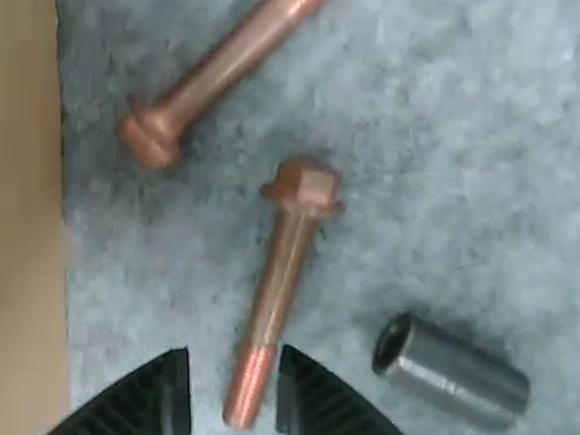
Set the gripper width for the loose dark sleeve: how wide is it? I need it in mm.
about 17 mm

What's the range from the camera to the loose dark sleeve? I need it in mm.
about 142 mm

